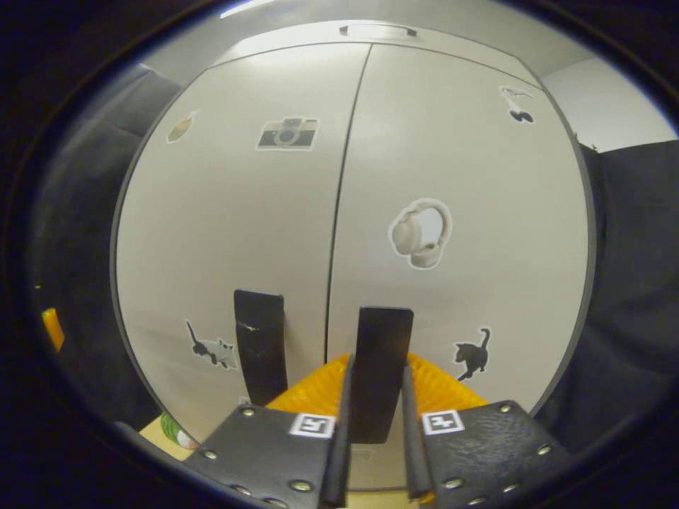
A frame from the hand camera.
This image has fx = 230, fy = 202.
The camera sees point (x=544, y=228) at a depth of 13.6 cm.
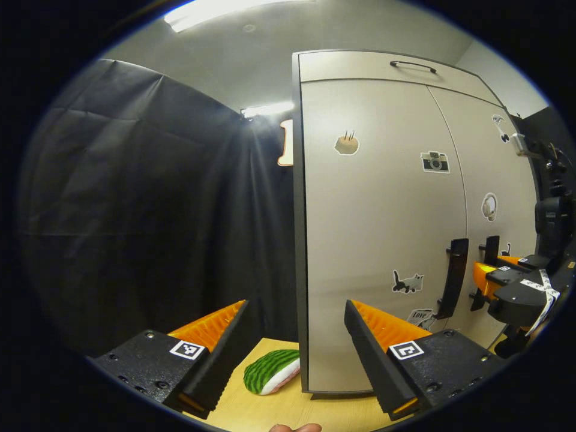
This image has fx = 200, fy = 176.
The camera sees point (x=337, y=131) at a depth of 26.1 cm.
